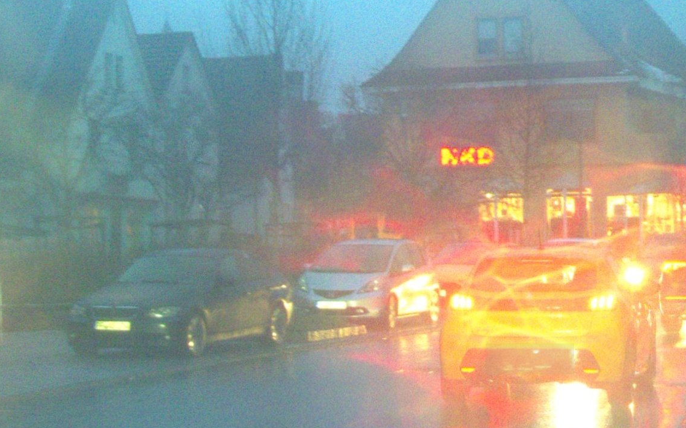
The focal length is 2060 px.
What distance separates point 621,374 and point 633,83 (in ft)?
190

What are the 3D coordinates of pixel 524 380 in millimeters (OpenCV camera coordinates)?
(1549, 1413, 17518)

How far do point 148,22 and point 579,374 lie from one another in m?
59.4

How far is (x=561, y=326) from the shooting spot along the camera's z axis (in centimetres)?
1753

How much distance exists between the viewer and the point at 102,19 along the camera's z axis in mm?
73815

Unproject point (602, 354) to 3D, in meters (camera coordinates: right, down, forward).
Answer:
(2.20, 1.19, 17.46)

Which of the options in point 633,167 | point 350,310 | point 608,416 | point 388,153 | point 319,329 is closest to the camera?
point 608,416

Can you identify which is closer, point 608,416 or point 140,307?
point 608,416

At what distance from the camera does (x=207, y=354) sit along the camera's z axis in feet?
88.1

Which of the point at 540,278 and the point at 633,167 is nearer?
the point at 540,278

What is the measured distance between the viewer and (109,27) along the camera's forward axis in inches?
2892

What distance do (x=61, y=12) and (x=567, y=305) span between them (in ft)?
191

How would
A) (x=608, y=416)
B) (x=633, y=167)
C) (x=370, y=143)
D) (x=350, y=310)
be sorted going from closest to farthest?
(x=608, y=416)
(x=350, y=310)
(x=370, y=143)
(x=633, y=167)

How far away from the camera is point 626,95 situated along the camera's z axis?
74654 mm

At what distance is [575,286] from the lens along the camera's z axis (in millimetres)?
17636

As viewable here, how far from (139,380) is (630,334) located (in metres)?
10.6

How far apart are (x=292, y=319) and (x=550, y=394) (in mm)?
12506

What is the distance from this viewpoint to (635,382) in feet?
57.2

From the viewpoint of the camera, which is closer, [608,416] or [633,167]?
[608,416]

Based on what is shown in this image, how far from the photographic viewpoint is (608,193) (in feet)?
245

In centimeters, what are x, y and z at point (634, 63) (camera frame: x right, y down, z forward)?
(1053, -539, 7448)

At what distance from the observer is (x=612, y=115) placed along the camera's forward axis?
74766mm

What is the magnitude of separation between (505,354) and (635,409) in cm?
119
